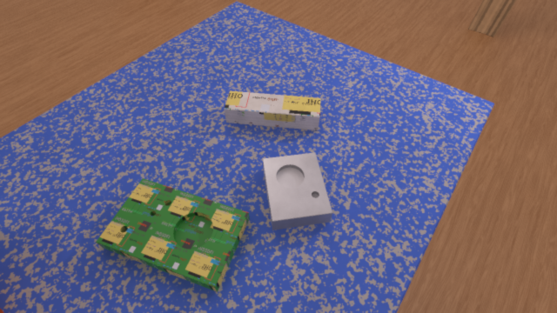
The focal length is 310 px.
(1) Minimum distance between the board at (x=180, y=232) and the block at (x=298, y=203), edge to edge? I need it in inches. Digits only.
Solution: 1.0
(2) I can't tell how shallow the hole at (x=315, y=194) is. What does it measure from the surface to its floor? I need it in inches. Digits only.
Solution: 0.2
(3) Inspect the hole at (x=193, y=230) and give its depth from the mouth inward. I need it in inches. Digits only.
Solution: 0.3
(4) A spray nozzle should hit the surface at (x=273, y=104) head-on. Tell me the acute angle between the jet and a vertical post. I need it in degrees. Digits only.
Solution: 0
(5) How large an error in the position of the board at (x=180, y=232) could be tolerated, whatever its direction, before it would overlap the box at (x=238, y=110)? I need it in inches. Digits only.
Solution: 5.5
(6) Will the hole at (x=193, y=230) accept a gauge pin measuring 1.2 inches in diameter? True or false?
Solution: True.
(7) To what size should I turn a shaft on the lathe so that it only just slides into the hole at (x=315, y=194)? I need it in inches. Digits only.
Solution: 0.4
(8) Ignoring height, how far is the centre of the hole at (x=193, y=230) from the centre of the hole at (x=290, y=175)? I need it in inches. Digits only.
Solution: 5.2
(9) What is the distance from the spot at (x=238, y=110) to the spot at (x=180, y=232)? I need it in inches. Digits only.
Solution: 7.5
